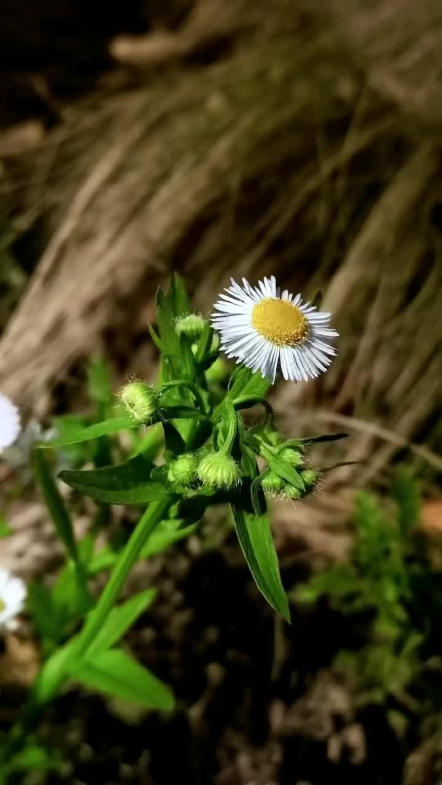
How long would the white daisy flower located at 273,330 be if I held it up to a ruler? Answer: 1.7cm
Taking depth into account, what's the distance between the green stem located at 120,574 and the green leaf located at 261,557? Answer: 2.6cm
